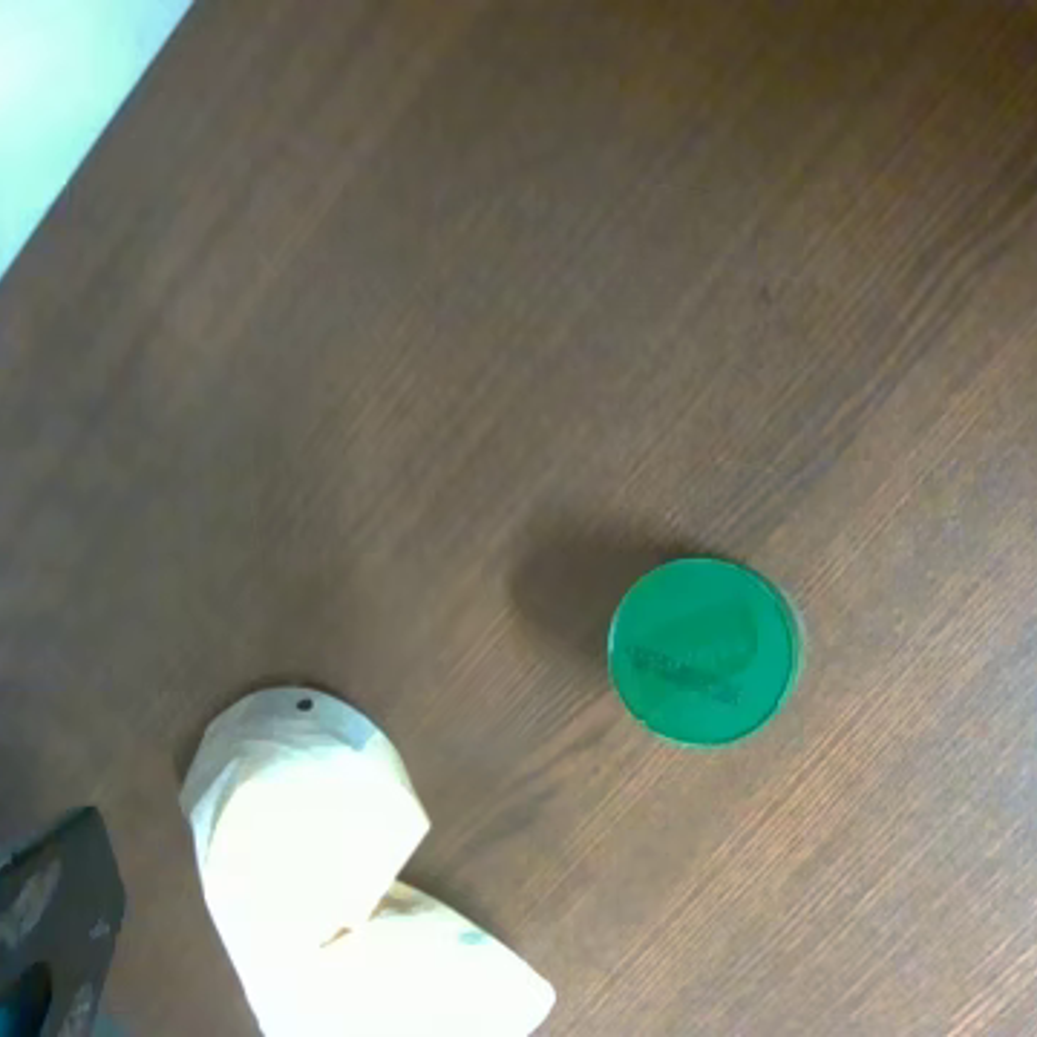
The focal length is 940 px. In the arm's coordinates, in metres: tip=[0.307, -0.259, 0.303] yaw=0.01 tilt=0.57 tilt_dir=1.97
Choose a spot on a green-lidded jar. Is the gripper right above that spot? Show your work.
Green-lidded jar: pixel (707, 638)
Going straight down, the gripper lands at: (777, 680)
Error right in the image ≈ -0.024 m
Error up in the image ≈ 0.013 m
Image right, in the arm's axes = (cos(yaw), sin(yaw)) = (cos(0.01), sin(0.01)) = (1.000, 0.010)
Image up, in the arm's axes = (-sin(yaw), cos(yaw)) = (-0.010, 1.000)
Move = error right × image right + error up × image up = -0.024 × (1.000, 0.010) + 0.013 × (-0.010, 1.000) = (-0.024, 0.013) m
New position = tip + move = (0.307, -0.259) + (-0.024, 0.013) = (0.283, -0.246) m
Length of the move = √((-0.024)² + 0.013²) = 0.027 m
Lined up (within 0.02 m)? 0.027 ≥ 0.02, so no
